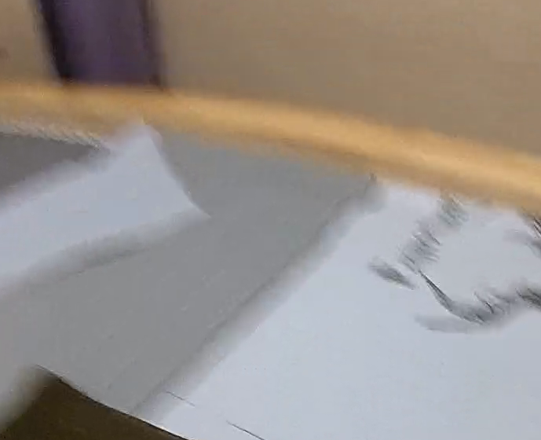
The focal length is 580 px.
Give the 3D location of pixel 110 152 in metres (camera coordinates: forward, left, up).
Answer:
(0.601, 0.167, 0.074)

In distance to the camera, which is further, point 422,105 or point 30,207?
point 422,105

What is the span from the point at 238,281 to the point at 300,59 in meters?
0.617

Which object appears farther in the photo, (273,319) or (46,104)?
(46,104)

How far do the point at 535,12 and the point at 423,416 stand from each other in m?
0.629

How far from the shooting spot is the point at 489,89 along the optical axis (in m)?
0.791

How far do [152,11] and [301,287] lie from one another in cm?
84.3

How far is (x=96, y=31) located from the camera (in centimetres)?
99.4

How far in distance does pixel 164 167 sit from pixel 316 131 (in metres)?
0.149

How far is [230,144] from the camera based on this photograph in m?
0.599

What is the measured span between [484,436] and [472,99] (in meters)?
0.639

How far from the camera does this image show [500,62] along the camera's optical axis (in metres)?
0.766

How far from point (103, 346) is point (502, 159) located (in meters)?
0.357

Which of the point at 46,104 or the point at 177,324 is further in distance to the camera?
the point at 46,104

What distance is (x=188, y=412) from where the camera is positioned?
313 mm

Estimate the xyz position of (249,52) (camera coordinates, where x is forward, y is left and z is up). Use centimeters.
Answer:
(99.4, 3.9, 29.3)

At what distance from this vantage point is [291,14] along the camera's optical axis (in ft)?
3.007

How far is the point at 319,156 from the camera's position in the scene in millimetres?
545

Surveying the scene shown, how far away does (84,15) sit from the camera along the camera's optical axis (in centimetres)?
97.5

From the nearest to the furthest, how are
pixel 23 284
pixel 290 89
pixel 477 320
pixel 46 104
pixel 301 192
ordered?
pixel 477 320, pixel 23 284, pixel 301 192, pixel 46 104, pixel 290 89

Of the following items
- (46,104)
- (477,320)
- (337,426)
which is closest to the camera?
(337,426)

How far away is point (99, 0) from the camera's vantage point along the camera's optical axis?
977 mm

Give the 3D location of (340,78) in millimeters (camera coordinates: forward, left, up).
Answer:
(925, -108, 231)
